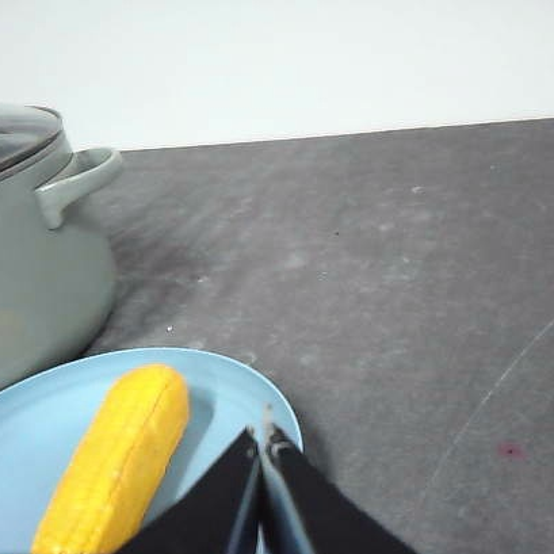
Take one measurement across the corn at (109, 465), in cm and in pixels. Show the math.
True size ~ 4.0 cm
Edge pixels: (76, 450), (157, 488)
Size in pixels = sqrt((157 - 76)**2 + (488 - 450)**2) = 89 px
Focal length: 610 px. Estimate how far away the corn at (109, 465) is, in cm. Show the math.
Distance from the camera = focal length * true size / size in pixels = 610 * 4.0 / 89 = 27.4 cm
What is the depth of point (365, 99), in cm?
73.7
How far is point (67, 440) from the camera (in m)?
0.335
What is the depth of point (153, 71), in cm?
78.9
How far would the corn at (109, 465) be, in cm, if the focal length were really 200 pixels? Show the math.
Distance from the camera = focal length * true size / size in pixels = 200 * 4.0 / 89 = 9.0 cm
